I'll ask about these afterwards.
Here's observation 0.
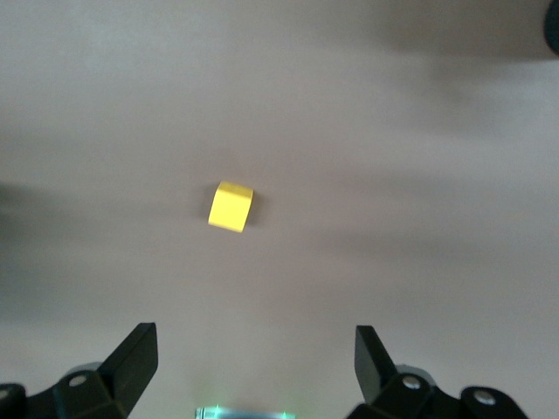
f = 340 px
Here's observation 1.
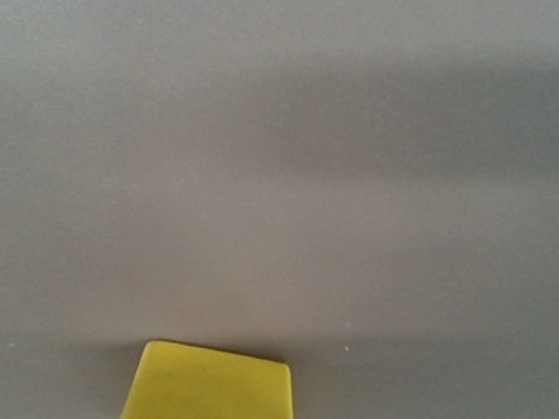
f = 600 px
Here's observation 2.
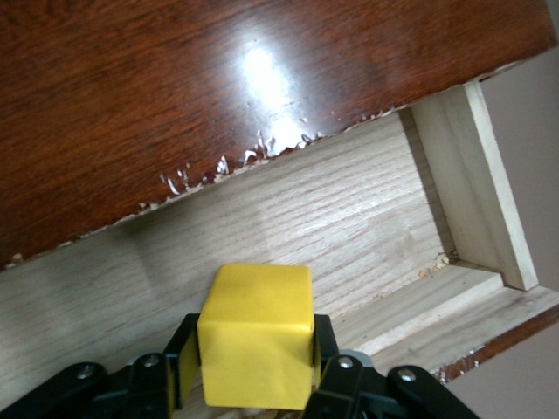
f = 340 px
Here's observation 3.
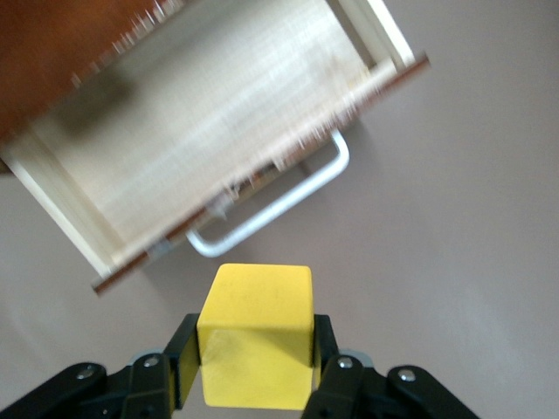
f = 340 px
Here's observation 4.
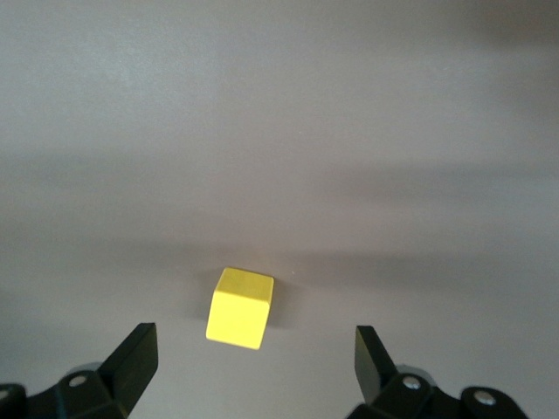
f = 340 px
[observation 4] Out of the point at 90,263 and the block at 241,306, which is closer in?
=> The block at 241,306
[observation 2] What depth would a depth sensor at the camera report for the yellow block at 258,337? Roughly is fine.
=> Around 6 inches
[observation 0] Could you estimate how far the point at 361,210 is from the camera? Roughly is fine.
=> Around 20 inches
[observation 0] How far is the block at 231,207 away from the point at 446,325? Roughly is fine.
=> Around 17 inches
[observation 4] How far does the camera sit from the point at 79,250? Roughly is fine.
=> Around 13 inches
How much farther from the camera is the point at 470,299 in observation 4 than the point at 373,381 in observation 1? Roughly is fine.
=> 5 inches
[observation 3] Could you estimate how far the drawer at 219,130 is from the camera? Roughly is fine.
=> Around 13 inches
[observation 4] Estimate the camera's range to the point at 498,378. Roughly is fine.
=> Around 14 inches
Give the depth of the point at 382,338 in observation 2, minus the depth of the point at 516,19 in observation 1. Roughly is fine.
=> 1 inch
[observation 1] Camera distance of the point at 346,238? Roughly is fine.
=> Around 7 inches
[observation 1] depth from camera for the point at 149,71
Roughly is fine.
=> Around 7 inches
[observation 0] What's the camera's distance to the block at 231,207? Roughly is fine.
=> Around 18 inches
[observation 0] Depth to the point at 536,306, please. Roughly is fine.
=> Around 23 inches
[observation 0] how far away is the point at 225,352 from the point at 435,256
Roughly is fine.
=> Around 16 inches
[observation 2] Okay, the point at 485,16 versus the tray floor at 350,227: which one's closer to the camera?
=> The point at 485,16
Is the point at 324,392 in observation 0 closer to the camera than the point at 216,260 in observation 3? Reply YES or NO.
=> NO
